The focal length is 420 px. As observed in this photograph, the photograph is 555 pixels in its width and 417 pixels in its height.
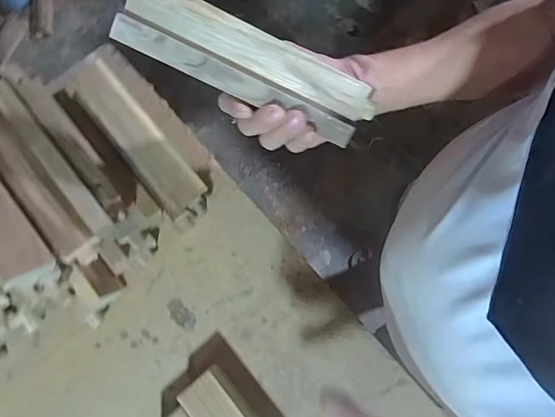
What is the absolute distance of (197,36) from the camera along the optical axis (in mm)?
354

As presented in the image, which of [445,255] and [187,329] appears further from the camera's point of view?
[187,329]

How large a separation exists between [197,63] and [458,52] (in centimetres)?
24.7

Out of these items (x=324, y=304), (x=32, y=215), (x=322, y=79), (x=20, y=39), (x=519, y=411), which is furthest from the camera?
(x=20, y=39)

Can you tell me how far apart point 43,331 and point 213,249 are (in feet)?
0.721

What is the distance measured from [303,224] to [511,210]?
1128 mm

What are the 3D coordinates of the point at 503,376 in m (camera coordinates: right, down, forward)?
(0.148, 0.110, 0.273)

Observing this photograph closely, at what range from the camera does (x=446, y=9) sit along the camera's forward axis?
145.1 centimetres

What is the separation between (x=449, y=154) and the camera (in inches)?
15.03

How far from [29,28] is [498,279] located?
1.754m

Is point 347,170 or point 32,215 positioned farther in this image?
point 347,170

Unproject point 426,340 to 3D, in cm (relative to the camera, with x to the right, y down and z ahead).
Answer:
(12.0, 10.6, 33.7)

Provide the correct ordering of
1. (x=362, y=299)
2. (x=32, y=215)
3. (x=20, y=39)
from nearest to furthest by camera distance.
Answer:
1. (x=32, y=215)
2. (x=362, y=299)
3. (x=20, y=39)

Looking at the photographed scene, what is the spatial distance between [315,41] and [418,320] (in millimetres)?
1370

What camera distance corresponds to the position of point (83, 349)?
540 mm

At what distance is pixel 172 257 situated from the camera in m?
0.554

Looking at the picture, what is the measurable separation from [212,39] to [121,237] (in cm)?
27.5

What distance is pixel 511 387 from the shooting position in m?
0.269

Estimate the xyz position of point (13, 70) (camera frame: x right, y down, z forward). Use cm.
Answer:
(-30.7, -16.3, 51.1)

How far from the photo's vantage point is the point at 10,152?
47.3cm

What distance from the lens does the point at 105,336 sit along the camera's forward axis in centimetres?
54.2

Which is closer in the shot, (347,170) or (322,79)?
(322,79)

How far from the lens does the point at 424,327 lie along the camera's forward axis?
0.335m
